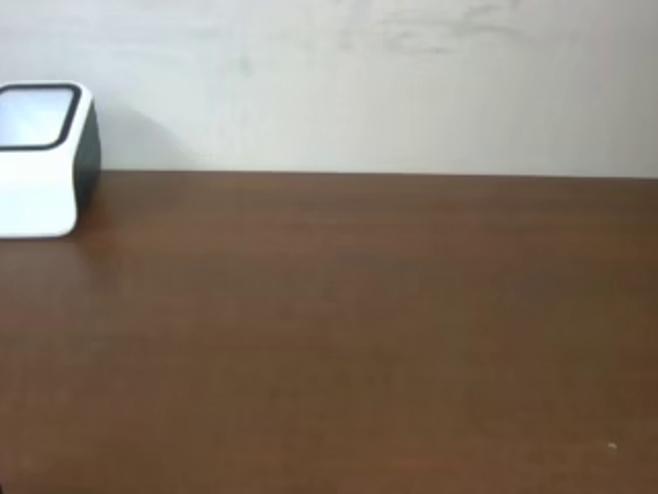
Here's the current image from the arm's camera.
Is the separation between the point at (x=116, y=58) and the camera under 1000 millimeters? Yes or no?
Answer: Yes.
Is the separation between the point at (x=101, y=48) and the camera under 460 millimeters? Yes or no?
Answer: No.
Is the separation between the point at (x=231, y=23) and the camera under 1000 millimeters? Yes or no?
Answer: Yes.
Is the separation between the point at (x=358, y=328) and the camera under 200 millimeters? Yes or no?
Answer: No.
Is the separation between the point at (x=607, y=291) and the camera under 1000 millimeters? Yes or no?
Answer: Yes.
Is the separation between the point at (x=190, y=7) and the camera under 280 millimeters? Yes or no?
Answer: No.
